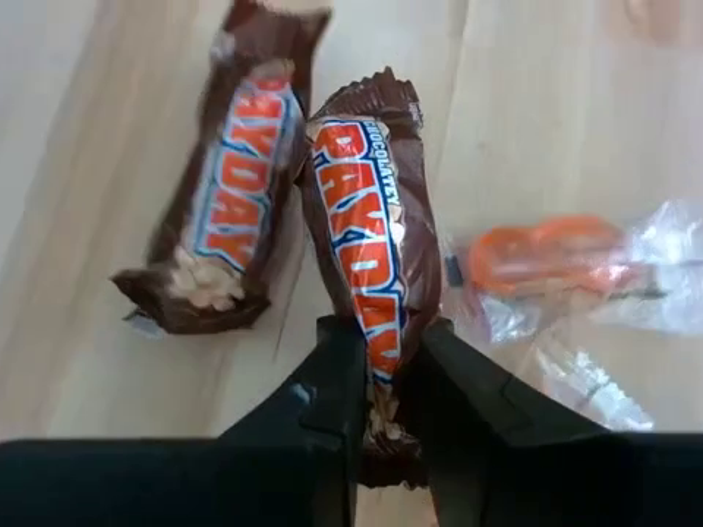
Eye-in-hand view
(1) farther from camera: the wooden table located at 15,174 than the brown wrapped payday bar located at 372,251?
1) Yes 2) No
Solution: 1
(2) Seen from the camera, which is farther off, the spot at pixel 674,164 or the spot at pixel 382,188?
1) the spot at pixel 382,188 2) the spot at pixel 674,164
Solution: 2
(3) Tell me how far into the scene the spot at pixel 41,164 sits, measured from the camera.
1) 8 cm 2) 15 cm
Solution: 2
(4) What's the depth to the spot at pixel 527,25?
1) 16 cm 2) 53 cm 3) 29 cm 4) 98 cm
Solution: 1
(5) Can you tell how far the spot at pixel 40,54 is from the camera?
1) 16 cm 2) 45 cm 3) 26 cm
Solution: 1
